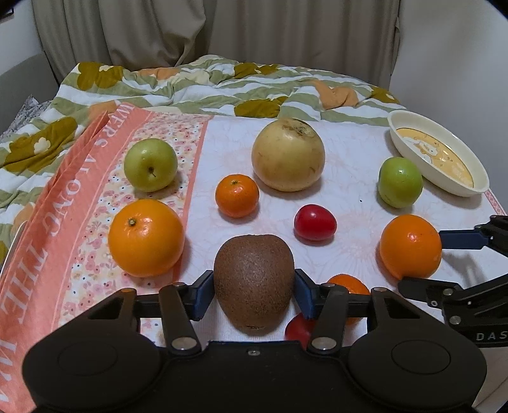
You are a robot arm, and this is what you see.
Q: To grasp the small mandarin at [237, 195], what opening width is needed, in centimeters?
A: 3.6 centimeters wide.
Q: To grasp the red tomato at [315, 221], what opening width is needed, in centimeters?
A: 3.6 centimeters wide.
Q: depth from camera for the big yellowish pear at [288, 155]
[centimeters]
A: About 19.2 centimeters.
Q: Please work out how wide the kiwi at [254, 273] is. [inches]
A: Just about 1.8 inches.
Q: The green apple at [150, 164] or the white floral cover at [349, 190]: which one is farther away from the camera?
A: It would be the white floral cover.
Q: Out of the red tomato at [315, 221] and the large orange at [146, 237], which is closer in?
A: The large orange.
